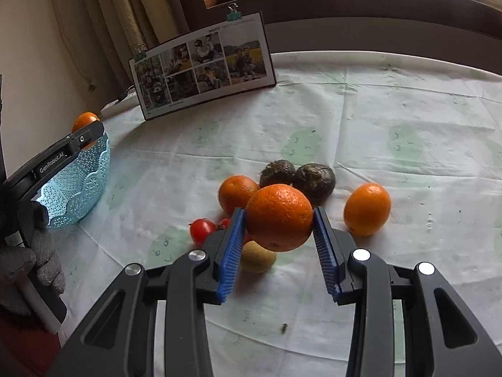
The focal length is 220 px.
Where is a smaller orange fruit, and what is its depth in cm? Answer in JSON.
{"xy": [238, 193], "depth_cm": 18.8}
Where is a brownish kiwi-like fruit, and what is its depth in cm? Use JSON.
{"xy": [258, 259], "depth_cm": 14.8}
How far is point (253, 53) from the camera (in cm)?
36.4
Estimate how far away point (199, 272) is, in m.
0.07
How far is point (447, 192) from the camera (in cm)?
16.7
